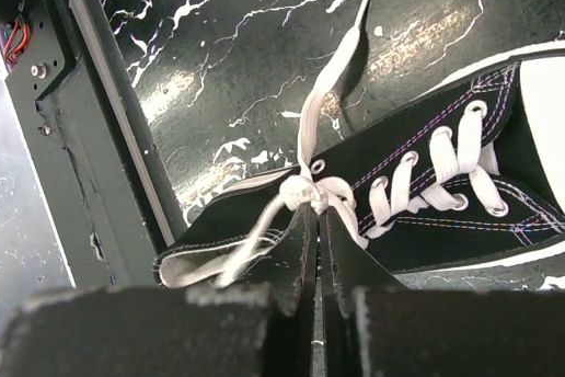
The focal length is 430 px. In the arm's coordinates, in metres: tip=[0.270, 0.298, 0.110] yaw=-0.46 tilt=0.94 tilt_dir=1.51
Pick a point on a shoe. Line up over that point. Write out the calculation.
Shoe: at (525, 158)
Going straight down, the gripper lands at: (362, 200)
Error right in the image: about 0.061 m
Error up in the image: about 0.018 m
Image right, in the arm's axes = (cos(yaw), sin(yaw)) = (cos(-0.46), sin(-0.46)) = (0.896, -0.444)
Image up, in the arm's axes = (-sin(yaw), cos(yaw)) = (0.444, 0.896)
Move = error right * image right + error up * image up = 0.061 * (0.896, -0.444) + 0.018 * (0.444, 0.896) = (0.063, -0.011) m
Goal = tip + move = (0.270, 0.298) + (0.063, -0.011) = (0.333, 0.287) m
Distance to move = sqrt(0.063^2 + (-0.011)^2) = 0.064 m
Lined up before the move (within 0.02 m)? 0.064 >= 0.02, so no
